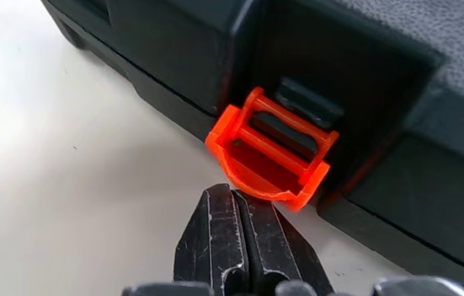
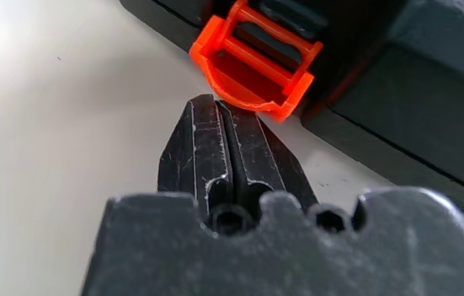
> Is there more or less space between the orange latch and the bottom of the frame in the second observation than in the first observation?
more
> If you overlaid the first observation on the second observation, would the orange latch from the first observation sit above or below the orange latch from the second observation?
below
